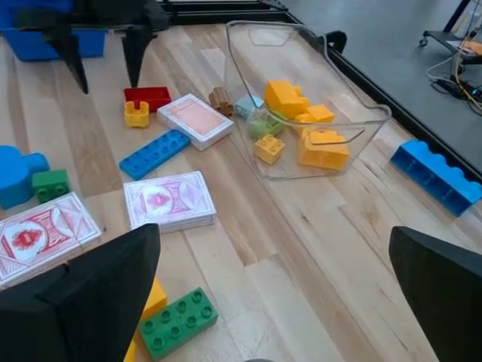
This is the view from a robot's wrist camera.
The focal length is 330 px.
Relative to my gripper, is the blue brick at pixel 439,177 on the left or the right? right
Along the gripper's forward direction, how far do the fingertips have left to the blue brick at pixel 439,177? 0.35 m
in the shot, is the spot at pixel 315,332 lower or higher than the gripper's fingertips lower
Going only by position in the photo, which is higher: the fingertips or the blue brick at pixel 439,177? the blue brick at pixel 439,177
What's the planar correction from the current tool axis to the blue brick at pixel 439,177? 0.27 m right, 0.10 m down
